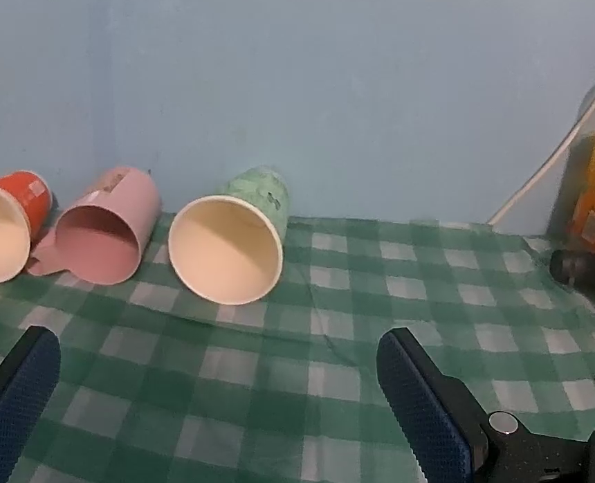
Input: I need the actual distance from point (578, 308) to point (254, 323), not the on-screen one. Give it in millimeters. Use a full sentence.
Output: Measured in 3D, the distance from point (578, 308) to point (254, 323) is 310 mm.
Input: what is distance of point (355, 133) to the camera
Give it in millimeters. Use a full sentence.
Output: From the viewpoint of this photo, point (355, 133) is 401 mm away.
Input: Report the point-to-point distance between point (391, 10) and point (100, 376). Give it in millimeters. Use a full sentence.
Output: The real-world distance between point (391, 10) and point (100, 376) is approximately 376 mm.
